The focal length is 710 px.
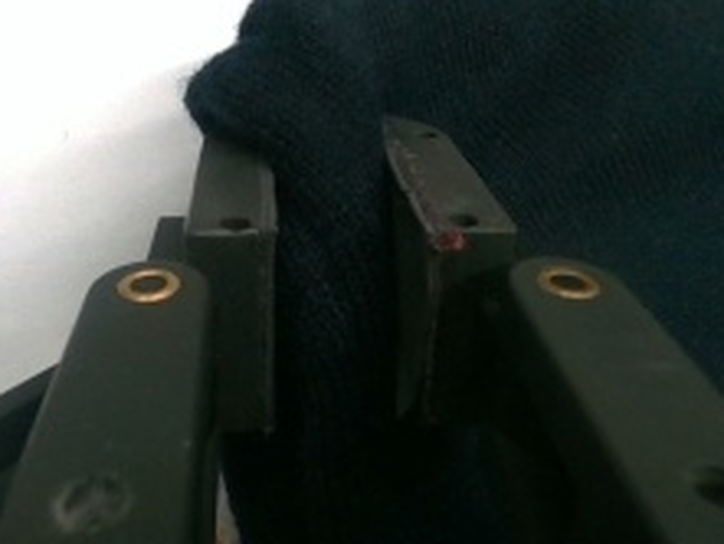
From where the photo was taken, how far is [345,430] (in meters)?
0.090

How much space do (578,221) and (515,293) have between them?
0.048 metres

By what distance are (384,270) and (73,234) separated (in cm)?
4.9

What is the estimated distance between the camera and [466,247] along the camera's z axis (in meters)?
0.080

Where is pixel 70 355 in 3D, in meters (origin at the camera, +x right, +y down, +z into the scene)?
(-0.027, 0.008, 0.063)

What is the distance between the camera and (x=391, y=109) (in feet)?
0.386

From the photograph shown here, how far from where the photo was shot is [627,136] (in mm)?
126

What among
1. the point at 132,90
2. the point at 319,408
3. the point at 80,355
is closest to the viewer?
the point at 80,355

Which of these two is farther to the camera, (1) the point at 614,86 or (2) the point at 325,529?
(1) the point at 614,86

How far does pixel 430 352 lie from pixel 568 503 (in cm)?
2.4

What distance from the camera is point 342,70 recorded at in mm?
100

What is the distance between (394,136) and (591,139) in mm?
39

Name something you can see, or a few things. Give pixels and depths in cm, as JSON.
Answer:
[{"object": "cloth", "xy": [332, 185], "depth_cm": 9.3}]

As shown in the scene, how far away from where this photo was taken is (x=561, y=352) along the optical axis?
0.066 metres

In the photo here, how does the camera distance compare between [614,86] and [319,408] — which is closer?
[319,408]

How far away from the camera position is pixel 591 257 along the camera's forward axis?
0.116 metres

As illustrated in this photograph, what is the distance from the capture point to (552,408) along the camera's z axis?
6.5cm

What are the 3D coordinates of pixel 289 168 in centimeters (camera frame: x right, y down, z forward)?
(-1.0, -1.4, 9.3)
